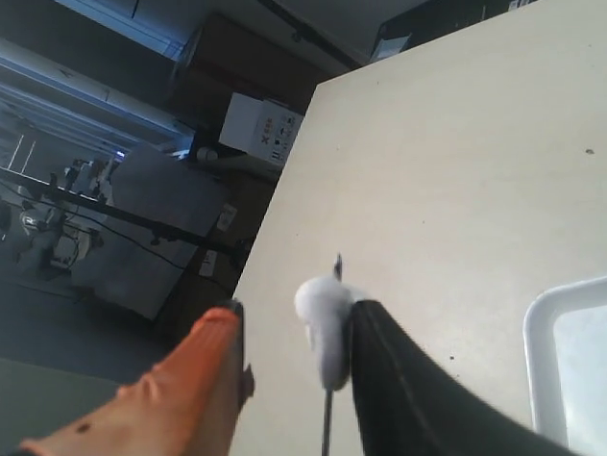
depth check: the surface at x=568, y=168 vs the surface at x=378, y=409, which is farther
The surface at x=568, y=168.
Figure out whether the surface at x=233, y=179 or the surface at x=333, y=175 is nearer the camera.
The surface at x=333, y=175.
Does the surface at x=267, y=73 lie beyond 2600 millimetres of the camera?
No.
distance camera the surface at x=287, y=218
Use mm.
872 millimetres.
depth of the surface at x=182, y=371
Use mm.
83 millimetres.
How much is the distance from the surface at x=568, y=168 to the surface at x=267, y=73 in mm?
1530 millimetres.
